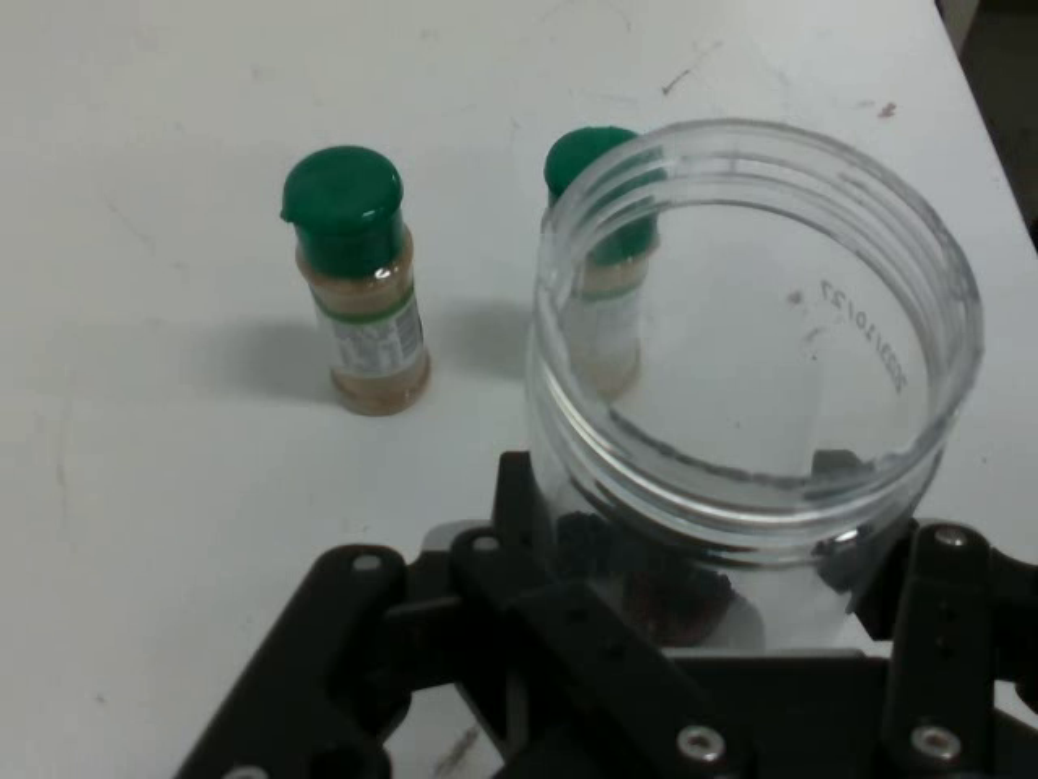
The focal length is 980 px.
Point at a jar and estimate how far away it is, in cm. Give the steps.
Position in the image: (344, 193)
Edges: (311, 290), (413, 271)
Size in pixels = √((413 − 311)² + (290 − 271)²) = 104 px
Real size ≈ 3.4 cm
Depth = focal length × real size / size in pixels = 980 × 3.4 / 104 = 32.0 cm
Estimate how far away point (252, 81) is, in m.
0.48
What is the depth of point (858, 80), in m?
0.48
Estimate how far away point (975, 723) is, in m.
0.10
